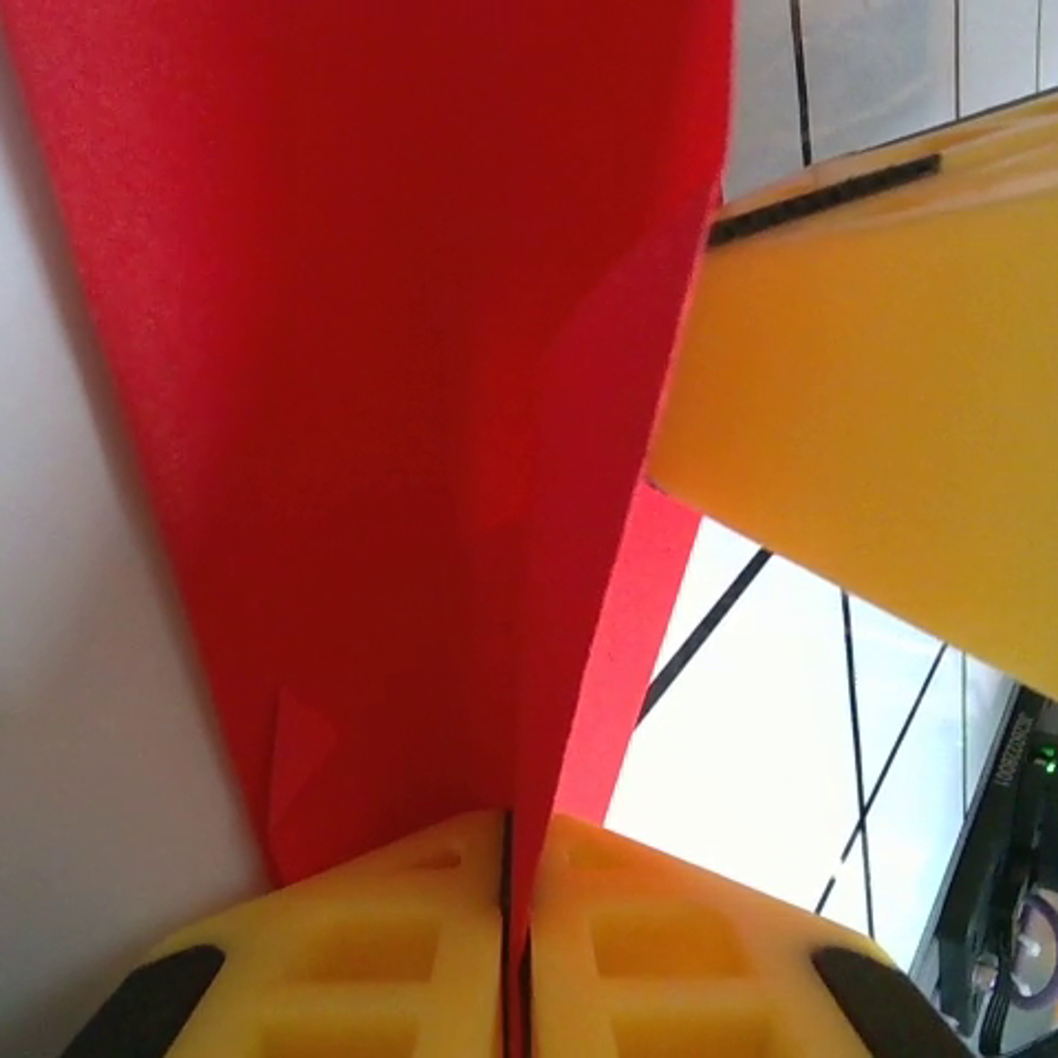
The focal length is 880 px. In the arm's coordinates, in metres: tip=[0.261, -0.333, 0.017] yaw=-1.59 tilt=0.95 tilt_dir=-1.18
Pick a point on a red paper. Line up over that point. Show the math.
Red paper: pixel (384, 236)
Spot straight below the gripper: (462, 830)
Offset right in the picture ≈ -0.014 m
Offset up in the picture ≈ 0.063 m
Picture right, in the arm's axes = (cos(yaw), sin(yaw)) = (cos(-1.59), sin(-1.59)) = (-0.019, -1.000)
Picture up, in the arm's axes = (-sin(yaw), cos(yaw)) = (1.000, -0.019)
Move = offset right × picture right + offset up × picture up = -0.014 × (-0.019, -1.000) + 0.063 × (1.000, -0.019) = (0.063, 0.013) m
Target = tip + move = (0.261, -0.333) + (0.063, 0.013) = (0.324, -0.320) m
Distance to move = √(0.063² + 0.013²) = 0.064 m
Already lined up (within 0.02 m)? 0.064 ≥ 0.02, so no
